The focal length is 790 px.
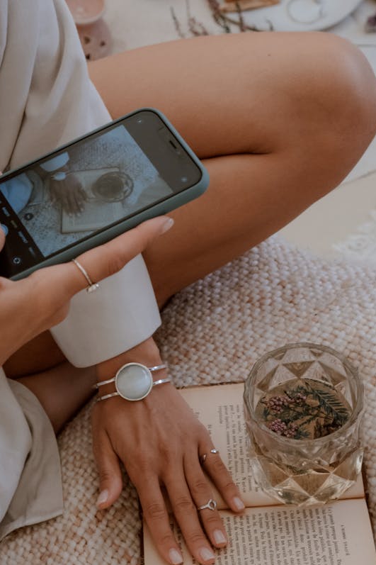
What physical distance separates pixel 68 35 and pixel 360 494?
0.49 m

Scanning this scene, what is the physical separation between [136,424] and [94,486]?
2.7 inches

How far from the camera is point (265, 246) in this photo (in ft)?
2.85

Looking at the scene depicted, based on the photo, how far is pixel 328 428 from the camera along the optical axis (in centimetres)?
65

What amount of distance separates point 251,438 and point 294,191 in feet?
0.97

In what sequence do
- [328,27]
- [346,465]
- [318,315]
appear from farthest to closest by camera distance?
1. [328,27]
2. [318,315]
3. [346,465]

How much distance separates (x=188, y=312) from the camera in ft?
2.72

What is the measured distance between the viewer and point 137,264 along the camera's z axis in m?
0.76

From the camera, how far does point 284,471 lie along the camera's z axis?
65cm

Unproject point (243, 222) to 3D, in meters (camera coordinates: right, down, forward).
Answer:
(0.06, -0.06, 0.81)

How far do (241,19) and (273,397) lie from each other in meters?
1.05

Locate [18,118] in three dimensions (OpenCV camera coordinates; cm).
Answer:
(-15, -15, 72)

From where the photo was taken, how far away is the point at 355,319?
77cm

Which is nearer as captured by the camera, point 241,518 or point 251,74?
point 241,518

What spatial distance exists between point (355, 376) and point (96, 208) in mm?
257

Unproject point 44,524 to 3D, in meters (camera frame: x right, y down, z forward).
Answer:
(-0.13, 0.22, 0.70)

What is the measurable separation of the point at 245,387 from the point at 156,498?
0.42 ft

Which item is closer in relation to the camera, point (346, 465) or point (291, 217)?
point (346, 465)

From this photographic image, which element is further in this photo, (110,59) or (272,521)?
(110,59)

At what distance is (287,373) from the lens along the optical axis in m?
0.69

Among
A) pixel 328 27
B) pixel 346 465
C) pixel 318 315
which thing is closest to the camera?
pixel 346 465

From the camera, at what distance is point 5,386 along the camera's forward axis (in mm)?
738

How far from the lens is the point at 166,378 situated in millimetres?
758
